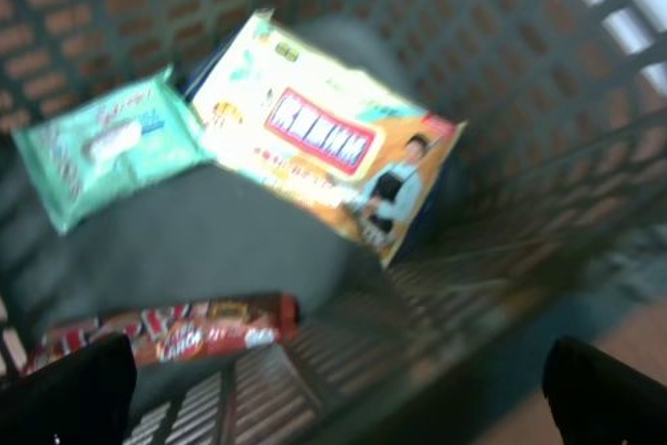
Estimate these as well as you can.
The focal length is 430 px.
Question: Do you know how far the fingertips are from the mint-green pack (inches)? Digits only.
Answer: 11.2

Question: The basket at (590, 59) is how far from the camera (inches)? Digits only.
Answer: 10.1

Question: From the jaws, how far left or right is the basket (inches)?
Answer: right: 6.0

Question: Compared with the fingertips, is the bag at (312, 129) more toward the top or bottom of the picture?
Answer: top

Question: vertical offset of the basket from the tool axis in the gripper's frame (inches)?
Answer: up: 1.5

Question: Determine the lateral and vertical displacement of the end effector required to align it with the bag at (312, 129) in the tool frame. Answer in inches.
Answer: left: 0.8 and down: 1.1

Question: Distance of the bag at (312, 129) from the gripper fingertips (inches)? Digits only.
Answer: 10.7

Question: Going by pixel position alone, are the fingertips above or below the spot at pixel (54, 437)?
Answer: above

